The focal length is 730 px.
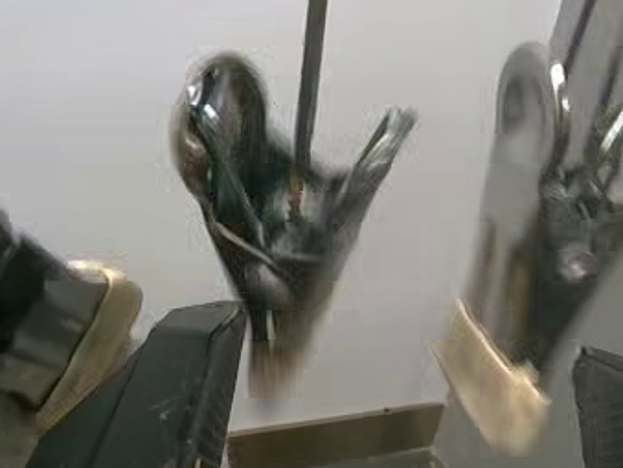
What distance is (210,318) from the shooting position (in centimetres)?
9.2

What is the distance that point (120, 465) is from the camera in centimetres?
6.6

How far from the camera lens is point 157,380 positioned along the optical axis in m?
0.076

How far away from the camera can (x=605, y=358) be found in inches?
3.82
